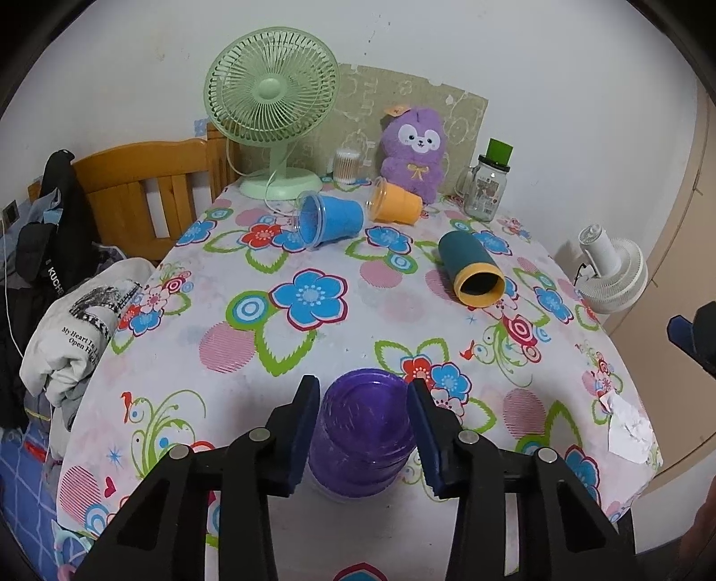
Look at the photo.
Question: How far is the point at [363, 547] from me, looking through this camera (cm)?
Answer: Approximately 13.3 cm.

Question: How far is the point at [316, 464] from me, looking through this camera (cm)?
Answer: Approximately 14.5 cm.

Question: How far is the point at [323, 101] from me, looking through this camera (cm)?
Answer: Approximately 34.6 cm.

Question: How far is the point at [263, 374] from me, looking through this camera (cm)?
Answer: Approximately 22.1 cm.

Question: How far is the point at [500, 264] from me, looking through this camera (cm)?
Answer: Approximately 41.9 cm.

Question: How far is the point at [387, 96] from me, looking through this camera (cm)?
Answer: Approximately 47.3 cm.

